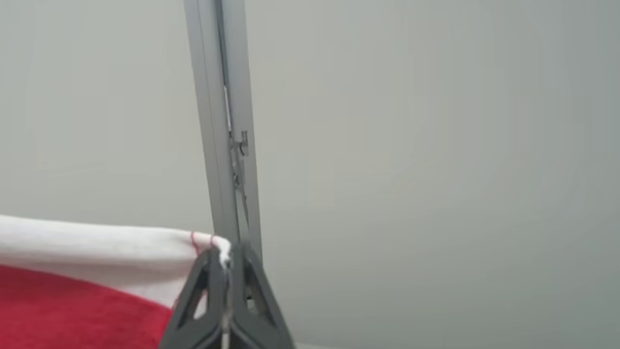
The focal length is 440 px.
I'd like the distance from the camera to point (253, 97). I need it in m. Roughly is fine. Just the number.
0.60

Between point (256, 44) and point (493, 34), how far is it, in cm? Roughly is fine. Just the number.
27

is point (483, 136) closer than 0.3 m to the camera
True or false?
false

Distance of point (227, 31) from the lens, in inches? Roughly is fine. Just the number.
23

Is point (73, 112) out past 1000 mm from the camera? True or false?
false

